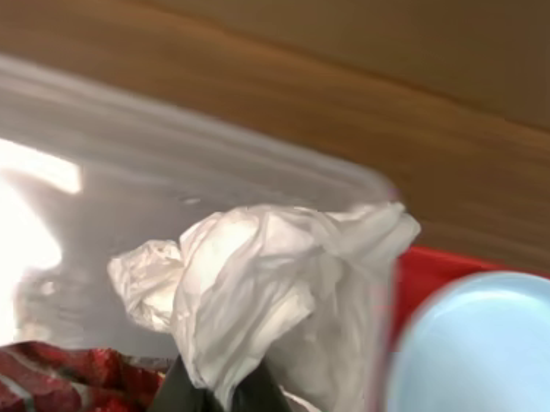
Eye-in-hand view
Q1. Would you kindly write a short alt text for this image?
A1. A crumpled white, tissue-like item is held up over a clear plastic container, near a pale blue round object.

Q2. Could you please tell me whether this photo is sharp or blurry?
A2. The photo is rather soft and blurry overall, especially in the background.

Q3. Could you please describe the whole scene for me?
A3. A crumpled, thin white item is held by a dark gripper at the bottom of the view, in front of a clear plastic container with bright reflections on it. Something red and crinkled is at the lower left, while a pale blue round object and a bright red surface are at the right. A brown, wood-like surface runs across the top.

Q4. I want to know how far the crumpled white tissue near (261, 290) is from the camera. Use millimeters. Roughly is fine.
A4. Roughly 83mm.

